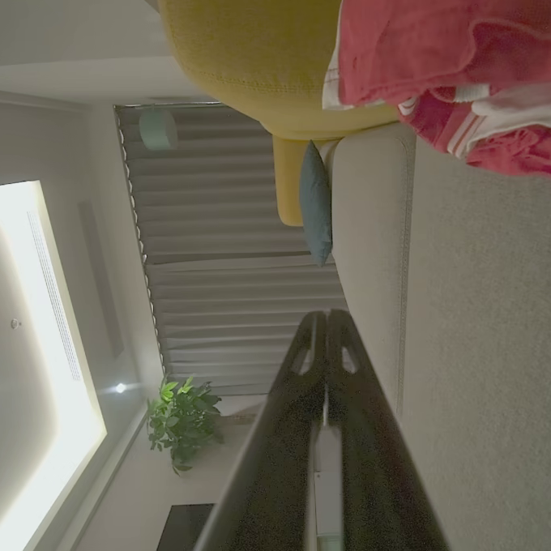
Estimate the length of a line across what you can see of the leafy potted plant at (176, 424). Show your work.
Actual span ≈ 68.0 cm
Endpoints: (152, 445), (213, 394)
Span in the image = √((213 - 152)² + (445 - 394)²) = 80 px
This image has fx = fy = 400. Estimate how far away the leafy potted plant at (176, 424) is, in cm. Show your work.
Depth = focal length · actual span / span in the image = 400 · 68.0 / 80 = 340.0 cm
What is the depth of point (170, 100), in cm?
337.7
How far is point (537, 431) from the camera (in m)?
0.195
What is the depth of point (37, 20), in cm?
156.1
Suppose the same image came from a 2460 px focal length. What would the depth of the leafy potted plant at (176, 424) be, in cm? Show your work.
Depth = focal length · actual span / span in the image = 2460 · 68.0 / 80 = 2091.0 cm
